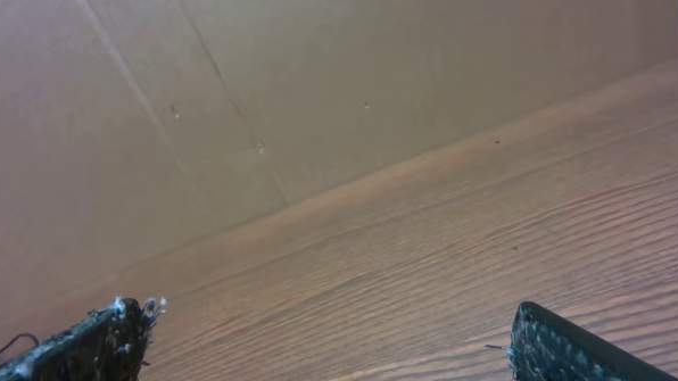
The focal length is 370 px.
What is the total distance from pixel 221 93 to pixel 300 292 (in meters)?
0.347

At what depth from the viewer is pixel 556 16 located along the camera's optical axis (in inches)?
20.95

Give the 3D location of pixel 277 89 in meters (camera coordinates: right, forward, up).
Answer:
(-0.098, 0.582, 0.161)

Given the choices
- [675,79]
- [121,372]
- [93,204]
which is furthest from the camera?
[93,204]

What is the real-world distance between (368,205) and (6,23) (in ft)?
2.016

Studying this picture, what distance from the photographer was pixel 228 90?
584 mm

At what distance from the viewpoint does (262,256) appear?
53.9 centimetres

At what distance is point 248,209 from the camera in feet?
2.195

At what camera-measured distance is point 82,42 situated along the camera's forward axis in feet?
1.825

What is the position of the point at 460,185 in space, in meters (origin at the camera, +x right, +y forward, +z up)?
(0.159, 0.487, 0.006)

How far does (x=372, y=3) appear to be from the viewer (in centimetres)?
53.0

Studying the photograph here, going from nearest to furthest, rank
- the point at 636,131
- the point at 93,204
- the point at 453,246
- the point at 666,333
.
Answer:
1. the point at 666,333
2. the point at 453,246
3. the point at 636,131
4. the point at 93,204

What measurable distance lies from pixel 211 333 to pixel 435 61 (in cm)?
48.8

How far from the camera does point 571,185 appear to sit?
396mm

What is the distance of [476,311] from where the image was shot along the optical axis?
310 mm

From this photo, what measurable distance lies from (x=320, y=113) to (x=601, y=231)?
40.9 centimetres

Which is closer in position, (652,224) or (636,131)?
(652,224)

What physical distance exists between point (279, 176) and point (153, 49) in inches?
11.02

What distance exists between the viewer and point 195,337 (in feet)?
1.439

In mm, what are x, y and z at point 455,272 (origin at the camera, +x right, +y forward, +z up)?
(112, 357, -79)

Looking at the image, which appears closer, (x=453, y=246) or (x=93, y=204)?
(x=453, y=246)

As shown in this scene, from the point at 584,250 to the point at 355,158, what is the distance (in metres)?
0.374

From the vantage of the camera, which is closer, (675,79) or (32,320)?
(675,79)
